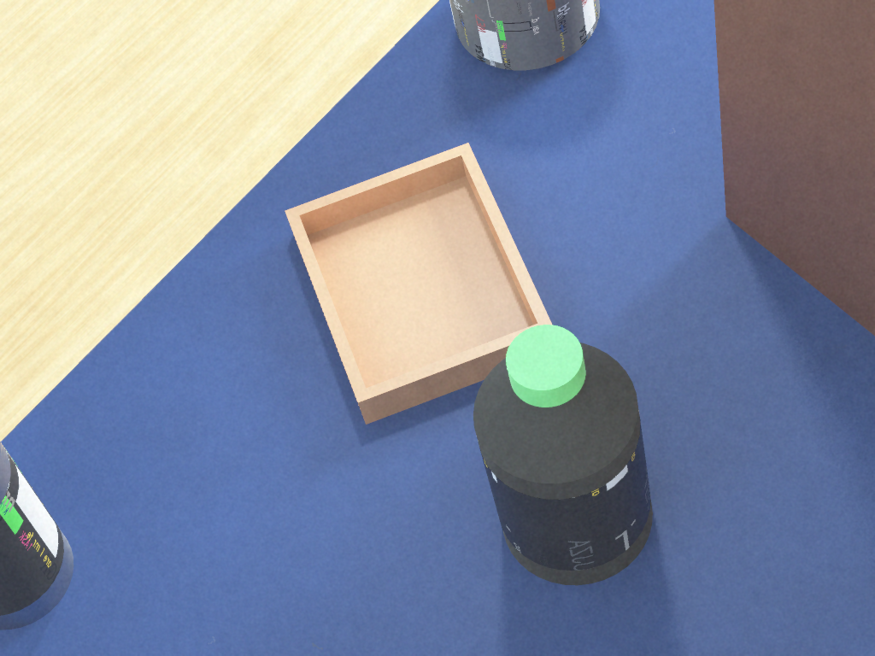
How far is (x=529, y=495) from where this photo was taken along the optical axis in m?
0.815

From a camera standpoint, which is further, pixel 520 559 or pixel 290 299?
pixel 290 299

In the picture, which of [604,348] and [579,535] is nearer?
[579,535]

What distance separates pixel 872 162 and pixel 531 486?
19.2 centimetres

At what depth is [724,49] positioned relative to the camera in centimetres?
86.3

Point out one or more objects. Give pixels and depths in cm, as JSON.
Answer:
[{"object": "bottle", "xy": [565, 457], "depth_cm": 79.7}]

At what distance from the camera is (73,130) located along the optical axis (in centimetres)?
218.3

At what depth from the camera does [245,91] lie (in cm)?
217.6

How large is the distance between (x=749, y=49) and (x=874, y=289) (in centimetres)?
12.8

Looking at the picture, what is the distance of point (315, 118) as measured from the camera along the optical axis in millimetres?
2141

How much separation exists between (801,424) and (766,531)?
5.6 cm

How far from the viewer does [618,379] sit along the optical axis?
0.813 metres

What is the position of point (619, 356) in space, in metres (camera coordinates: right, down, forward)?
(0.085, 0.013, 0.939)

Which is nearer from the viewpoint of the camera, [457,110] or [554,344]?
[554,344]

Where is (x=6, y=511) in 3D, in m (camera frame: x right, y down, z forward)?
(-0.181, 0.077, 0.848)

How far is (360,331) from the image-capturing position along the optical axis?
96.4cm

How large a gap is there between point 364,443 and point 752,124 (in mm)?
229

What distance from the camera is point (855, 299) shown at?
91.5 cm
